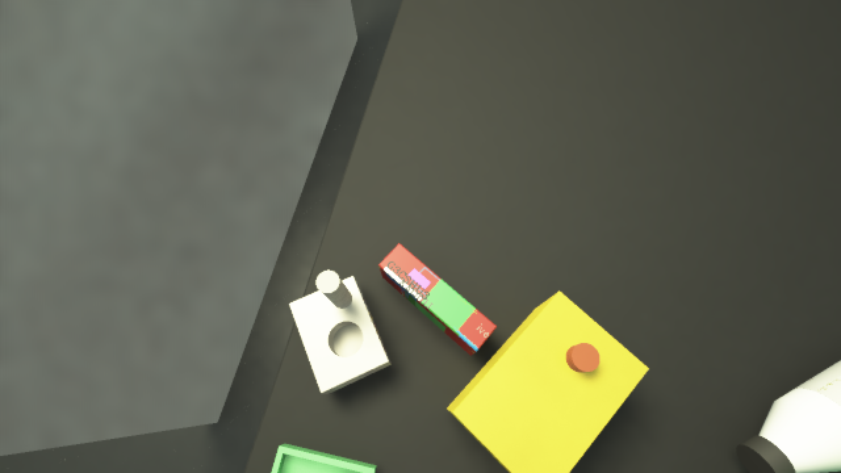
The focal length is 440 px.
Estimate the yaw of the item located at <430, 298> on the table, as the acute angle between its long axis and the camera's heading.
48°

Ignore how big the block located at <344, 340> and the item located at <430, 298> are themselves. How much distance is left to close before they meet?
2.0 cm

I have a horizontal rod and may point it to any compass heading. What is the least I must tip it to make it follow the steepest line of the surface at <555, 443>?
0°

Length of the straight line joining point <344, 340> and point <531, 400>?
14.2 cm

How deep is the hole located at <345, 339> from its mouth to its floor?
1.8 cm

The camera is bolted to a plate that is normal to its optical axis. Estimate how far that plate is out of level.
19°

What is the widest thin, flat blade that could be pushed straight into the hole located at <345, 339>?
2.5 cm

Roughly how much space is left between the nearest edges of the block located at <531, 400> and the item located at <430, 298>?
1.3 cm

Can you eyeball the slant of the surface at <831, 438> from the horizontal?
23°

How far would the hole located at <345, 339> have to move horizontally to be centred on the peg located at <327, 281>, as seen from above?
2.9 cm

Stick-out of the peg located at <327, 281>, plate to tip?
5.4 cm

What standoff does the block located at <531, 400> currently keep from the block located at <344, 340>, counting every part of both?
5.3 cm

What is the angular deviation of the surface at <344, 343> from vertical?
90°

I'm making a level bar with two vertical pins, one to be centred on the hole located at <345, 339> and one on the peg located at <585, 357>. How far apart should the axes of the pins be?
15.5 cm

